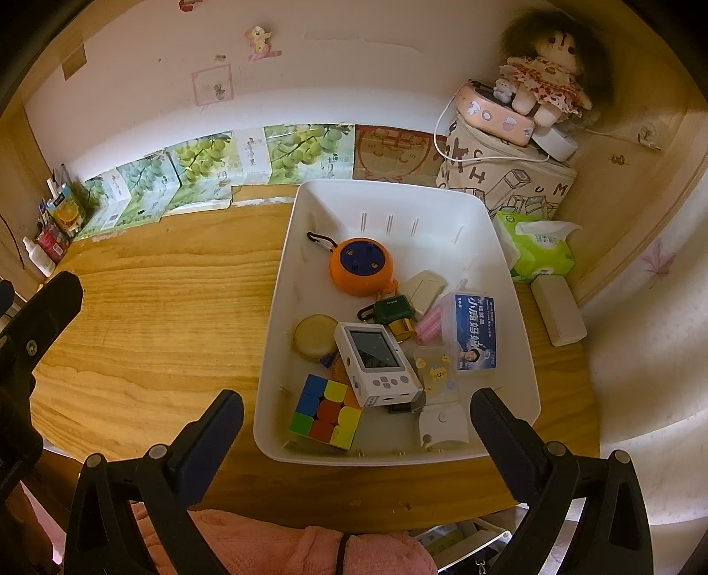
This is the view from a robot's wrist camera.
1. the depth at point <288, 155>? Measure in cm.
42.5
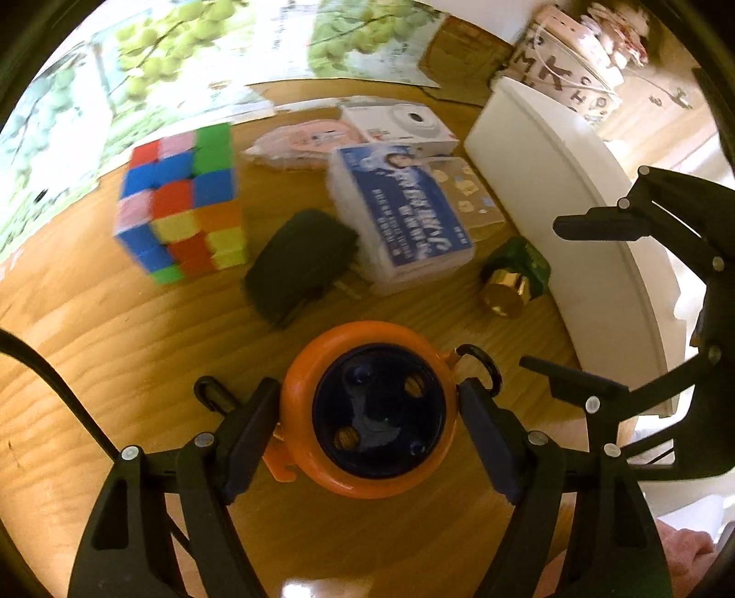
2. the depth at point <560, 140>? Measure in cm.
13.5
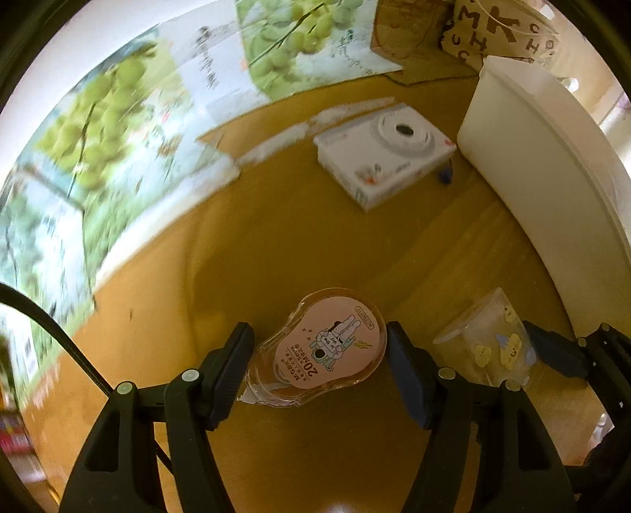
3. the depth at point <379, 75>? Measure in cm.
19.0
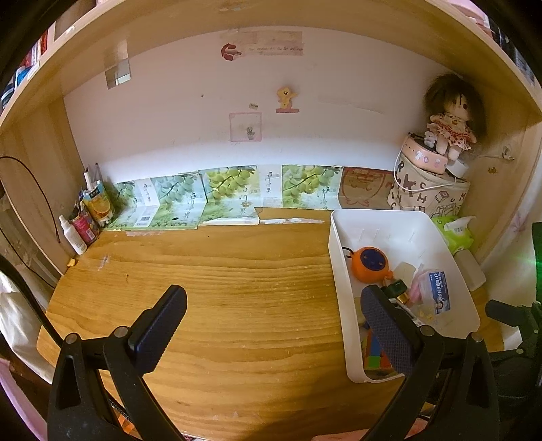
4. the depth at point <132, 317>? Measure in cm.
31.0
